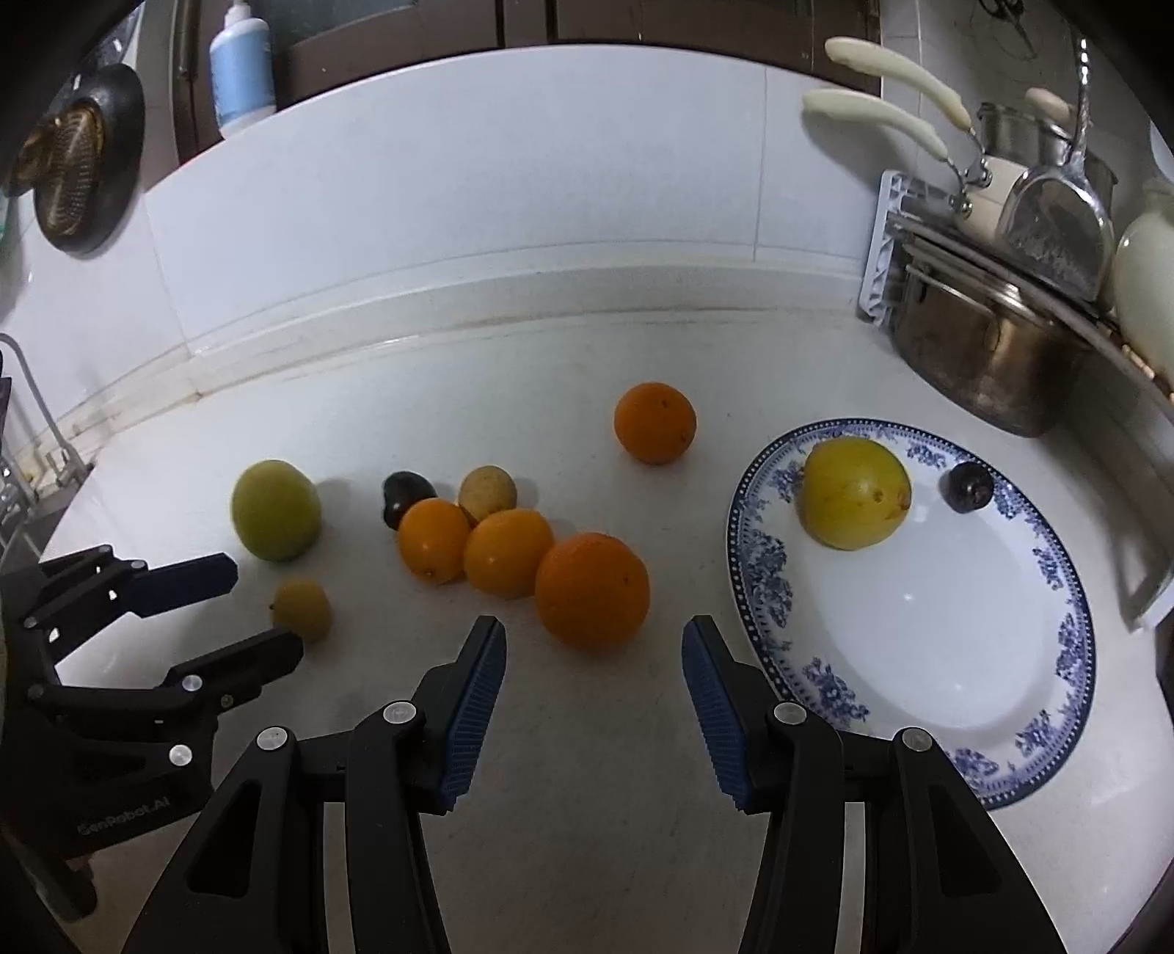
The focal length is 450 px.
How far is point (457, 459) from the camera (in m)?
0.233
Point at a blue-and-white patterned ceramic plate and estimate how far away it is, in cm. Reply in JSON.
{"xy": [955, 627], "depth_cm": 14.5}
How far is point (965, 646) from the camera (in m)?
0.138
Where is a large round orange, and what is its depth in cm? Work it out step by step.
Position in the image: (593, 584)
Edge pixels: (592, 533), (592, 648)
Span in pixels = 648 - 533 = 115 px
Actual span ~ 3.7 cm
Distance = focal length * actual span / span in pixels = 450 * 3.7 / 115 = 14.5 cm
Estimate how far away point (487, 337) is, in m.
0.338
